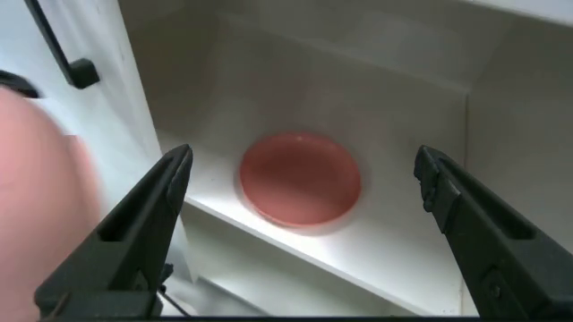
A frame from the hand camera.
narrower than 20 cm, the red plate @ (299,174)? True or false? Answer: true
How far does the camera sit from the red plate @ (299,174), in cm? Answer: 37.1 cm.
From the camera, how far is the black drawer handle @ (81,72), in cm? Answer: 22.6 cm from the camera.
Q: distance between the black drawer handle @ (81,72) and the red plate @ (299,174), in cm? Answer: approx 24.5 cm
